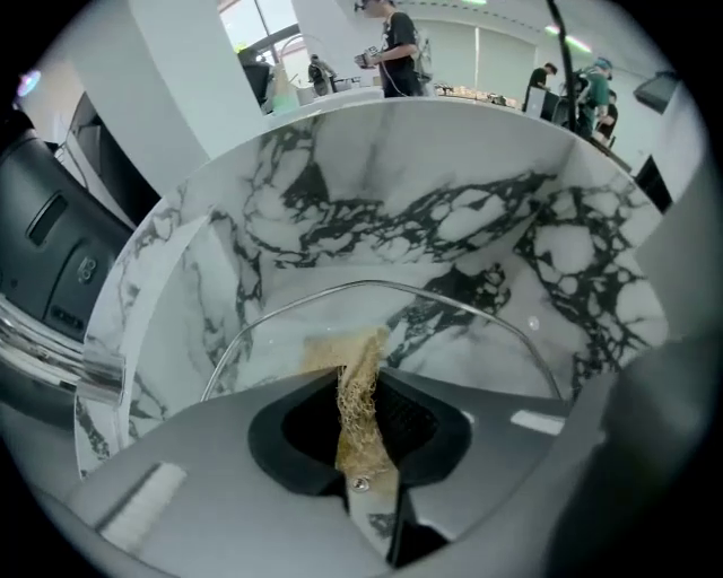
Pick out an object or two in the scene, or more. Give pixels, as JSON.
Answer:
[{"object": "glass lid", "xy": [463, 333]}, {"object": "tan mesh scrubber", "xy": [362, 419]}]

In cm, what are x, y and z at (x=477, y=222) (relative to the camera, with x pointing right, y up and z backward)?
(11.4, 6.0, -13.7)

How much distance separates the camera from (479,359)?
138 mm

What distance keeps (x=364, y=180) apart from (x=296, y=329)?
0.572 ft

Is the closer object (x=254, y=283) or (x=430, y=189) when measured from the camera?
(x=430, y=189)

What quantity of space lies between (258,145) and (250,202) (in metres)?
0.062

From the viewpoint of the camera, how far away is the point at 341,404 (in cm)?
9.0

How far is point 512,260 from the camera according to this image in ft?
0.510

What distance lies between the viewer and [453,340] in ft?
0.503

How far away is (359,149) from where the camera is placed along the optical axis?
99 millimetres

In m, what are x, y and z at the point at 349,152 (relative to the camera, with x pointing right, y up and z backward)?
(-0.005, 0.093, -0.102)

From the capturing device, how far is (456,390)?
62 mm

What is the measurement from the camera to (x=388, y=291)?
0.194 meters

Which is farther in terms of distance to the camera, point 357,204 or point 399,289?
point 399,289

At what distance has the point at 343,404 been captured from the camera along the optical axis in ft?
0.296

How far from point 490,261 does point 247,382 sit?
13.05 inches

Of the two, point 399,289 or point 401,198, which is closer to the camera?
point 401,198

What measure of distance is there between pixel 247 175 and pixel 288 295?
0.501ft
